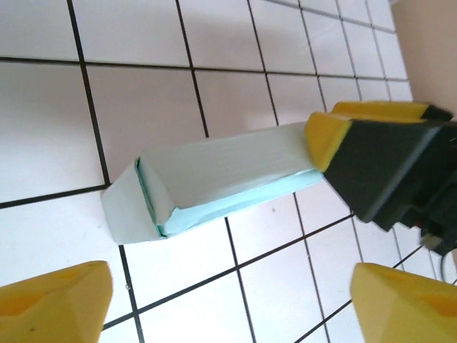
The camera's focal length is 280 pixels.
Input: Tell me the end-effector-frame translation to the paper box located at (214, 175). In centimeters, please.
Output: left by 0.8, up by 1.2 and forward by 5.1
